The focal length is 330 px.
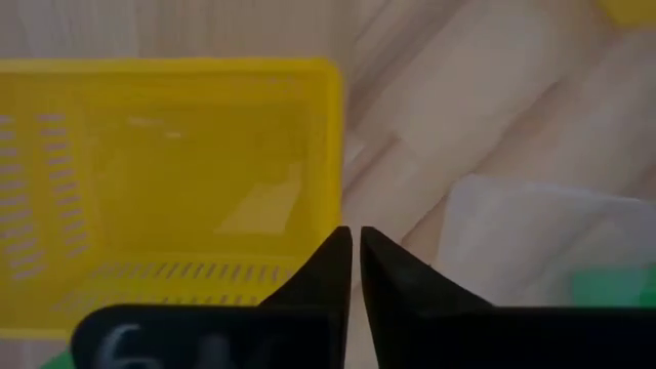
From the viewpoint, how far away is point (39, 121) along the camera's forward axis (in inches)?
10.95

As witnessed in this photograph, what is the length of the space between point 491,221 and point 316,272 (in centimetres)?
31.2

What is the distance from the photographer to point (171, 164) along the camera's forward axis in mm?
315

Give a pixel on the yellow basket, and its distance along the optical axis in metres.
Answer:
(175, 174), 0.318 metres

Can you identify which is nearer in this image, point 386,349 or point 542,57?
point 386,349

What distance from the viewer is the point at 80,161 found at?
0.31 metres

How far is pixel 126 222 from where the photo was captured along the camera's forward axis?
0.33m

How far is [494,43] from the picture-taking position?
11.54 inches

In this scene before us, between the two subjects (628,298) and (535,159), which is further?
(628,298)

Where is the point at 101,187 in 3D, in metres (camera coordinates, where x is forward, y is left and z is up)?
(0.321, 0.223, 0.001)

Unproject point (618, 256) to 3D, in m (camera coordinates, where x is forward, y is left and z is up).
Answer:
(0.342, -0.301, -0.072)

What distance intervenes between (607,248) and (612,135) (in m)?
0.12

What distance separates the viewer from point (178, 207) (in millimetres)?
327

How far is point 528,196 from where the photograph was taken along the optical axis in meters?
0.33

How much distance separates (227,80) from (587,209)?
14.57 inches

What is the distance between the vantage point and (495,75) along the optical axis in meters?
0.30

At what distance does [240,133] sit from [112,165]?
0.425 feet

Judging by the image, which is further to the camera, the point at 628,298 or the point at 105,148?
the point at 628,298
